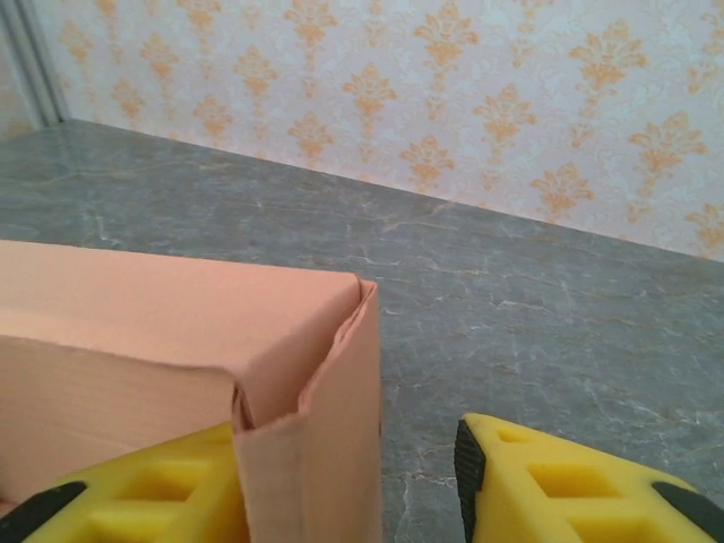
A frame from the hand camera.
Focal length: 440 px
### Find the depth of pixel 472,394. Use centimeters. No need to be exact. Answer in JSON.
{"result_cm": 28}

### what is distance of pixel 699,163 to the camera
Use centimeters. No need to be exact. Answer in JSON.
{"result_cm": 39}

### Tell me the distance between pixel 437,226 and pixel 463,278. Use centimeters. No need to be exact. Answer in JSON.
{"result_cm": 9}

### Say the depth of pixel 467,146. Use centimeters. No need to be exact. Answer in JSON.
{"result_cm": 46}

### What's the camera depth reading for pixel 182,218 in centimeters? No need to be exact. Answer in JSON.
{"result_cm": 43}

### What depth does the camera see pixel 437,226 at in centimeters? No need to be exact. Answer in JSON.
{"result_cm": 44}

### What depth does the camera see pixel 463,278 at in centimeters? No need to be exact. Answer in JSON.
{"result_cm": 37}

### Depth of pixel 593,66 from the viewer in centimeters? No need to be exact. Answer in JSON.
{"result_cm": 38}

